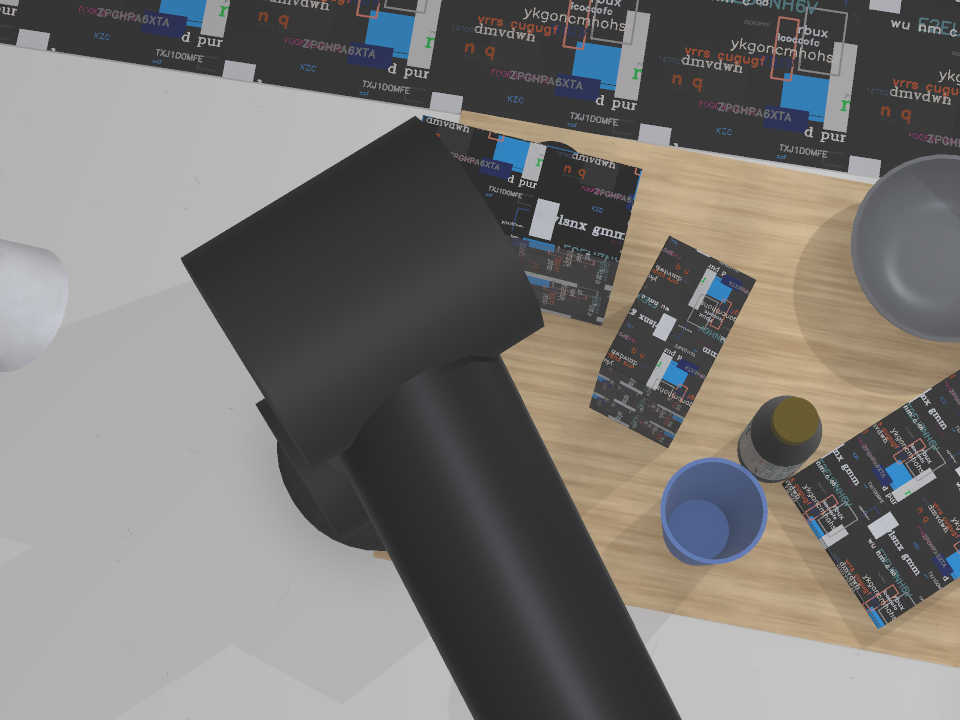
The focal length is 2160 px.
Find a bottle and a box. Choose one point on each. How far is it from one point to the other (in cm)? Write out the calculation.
Bottle: at (780, 438), depth: about 141.5 cm
Box: at (669, 341), depth: about 138.7 cm
Gap in the image plane: about 9.8 cm
Depth gap = 141.5 - 138.7 = 2.8 cm
Distance = sqrt(gap in the image plane^2 + depth gap^2) = sqrt(9.8^2 + 2.8^2) = 10.2 cm
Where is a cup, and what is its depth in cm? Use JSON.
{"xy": [712, 512], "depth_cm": 152.2}
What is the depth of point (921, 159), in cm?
153.7
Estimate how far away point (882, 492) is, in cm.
151.5
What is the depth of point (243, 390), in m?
1.544
